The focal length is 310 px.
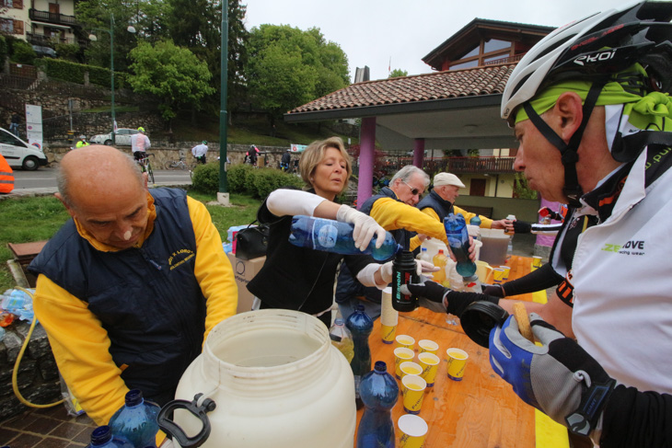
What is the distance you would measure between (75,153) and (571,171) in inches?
82.2

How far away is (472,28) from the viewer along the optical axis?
1648 cm

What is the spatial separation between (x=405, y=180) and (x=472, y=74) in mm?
8432

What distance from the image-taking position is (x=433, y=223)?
2.59m

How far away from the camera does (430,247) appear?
356 centimetres

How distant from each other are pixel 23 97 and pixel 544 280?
1481 inches

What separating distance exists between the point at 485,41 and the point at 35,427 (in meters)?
21.2

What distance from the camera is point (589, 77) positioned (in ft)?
3.80

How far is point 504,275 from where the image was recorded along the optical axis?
3508mm

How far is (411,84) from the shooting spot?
10477mm

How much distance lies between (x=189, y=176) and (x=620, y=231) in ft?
65.7

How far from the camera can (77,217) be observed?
142 centimetres

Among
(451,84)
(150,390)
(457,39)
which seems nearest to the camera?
(150,390)

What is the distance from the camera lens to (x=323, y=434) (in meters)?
0.86

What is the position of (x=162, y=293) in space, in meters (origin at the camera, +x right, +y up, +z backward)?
(-0.92, -0.37, -1.65)

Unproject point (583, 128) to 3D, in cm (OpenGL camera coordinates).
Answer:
(90, 35, -114)

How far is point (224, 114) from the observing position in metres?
9.90

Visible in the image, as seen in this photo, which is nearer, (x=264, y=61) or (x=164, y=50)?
(x=164, y=50)

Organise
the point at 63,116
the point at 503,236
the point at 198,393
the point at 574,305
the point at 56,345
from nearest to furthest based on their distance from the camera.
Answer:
the point at 198,393
the point at 574,305
the point at 56,345
the point at 503,236
the point at 63,116

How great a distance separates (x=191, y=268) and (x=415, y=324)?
171cm

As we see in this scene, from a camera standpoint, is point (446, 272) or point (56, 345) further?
point (446, 272)

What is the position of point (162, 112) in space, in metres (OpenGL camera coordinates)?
(-18.10, 11.62, -32.59)

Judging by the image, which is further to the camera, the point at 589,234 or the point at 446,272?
the point at 446,272
